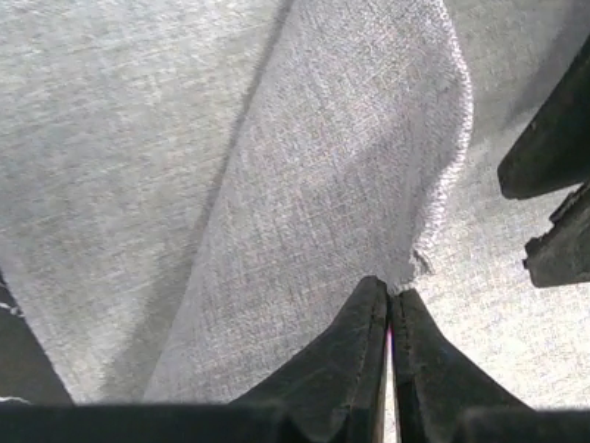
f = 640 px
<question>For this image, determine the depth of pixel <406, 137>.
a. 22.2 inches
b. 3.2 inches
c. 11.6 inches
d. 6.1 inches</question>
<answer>d. 6.1 inches</answer>
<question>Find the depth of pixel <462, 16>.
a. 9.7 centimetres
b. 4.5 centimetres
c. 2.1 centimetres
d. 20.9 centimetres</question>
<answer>d. 20.9 centimetres</answer>
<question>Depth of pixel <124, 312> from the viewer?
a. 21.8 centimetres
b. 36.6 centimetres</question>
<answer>a. 21.8 centimetres</answer>
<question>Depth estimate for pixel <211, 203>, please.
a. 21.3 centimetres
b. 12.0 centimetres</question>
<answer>a. 21.3 centimetres</answer>
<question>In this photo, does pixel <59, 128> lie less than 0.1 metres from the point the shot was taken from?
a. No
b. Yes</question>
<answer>a. No</answer>
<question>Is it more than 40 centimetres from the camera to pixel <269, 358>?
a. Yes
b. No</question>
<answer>b. No</answer>
